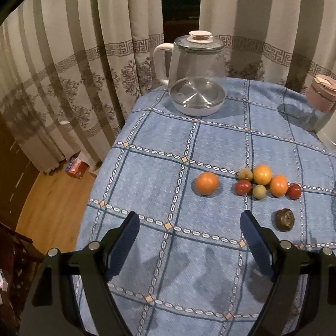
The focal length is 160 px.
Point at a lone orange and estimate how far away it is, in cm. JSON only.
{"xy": [207, 183], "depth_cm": 25.8}
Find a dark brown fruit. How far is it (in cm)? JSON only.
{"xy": [284, 219], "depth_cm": 23.1}
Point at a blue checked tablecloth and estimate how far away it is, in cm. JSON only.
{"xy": [217, 144], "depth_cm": 33.3}
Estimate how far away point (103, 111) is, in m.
0.695
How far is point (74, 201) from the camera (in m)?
1.015
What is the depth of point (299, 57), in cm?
34.5
